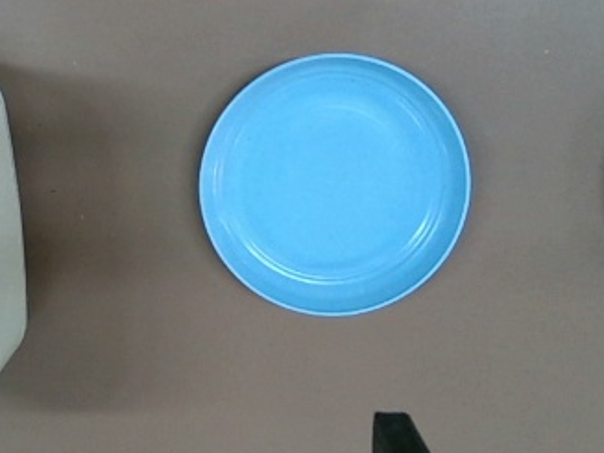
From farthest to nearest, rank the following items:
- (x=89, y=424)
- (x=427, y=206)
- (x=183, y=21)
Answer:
(x=89, y=424) → (x=427, y=206) → (x=183, y=21)

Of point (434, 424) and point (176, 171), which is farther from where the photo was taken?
point (434, 424)

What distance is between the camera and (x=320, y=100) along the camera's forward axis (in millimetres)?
531

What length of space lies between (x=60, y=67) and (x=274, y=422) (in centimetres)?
33.5

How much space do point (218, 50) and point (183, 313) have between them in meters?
0.210

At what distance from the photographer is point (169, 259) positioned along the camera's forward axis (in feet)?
1.850

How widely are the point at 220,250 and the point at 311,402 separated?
15.7 cm

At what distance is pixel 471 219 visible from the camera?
573 millimetres

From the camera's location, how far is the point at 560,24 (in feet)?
1.761

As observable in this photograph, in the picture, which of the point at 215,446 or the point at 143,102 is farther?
the point at 215,446

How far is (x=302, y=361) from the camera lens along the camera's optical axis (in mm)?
596

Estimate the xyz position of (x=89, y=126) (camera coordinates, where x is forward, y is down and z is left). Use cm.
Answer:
(52.9, -7.6, 16.2)

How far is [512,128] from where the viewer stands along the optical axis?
555mm

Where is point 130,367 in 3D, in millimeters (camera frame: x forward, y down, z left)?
(587, 115, 142)

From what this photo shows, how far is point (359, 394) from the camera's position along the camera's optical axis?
1.994ft

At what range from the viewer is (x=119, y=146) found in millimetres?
536

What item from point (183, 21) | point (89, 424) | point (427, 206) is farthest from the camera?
point (89, 424)

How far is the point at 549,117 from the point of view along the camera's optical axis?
0.555 m

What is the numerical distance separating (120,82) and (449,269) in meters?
0.293

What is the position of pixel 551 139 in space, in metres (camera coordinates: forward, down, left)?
(0.560, -0.066, -0.185)

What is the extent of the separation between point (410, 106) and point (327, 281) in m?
0.148

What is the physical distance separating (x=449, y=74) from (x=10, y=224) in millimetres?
341

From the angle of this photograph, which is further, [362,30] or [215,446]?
[215,446]
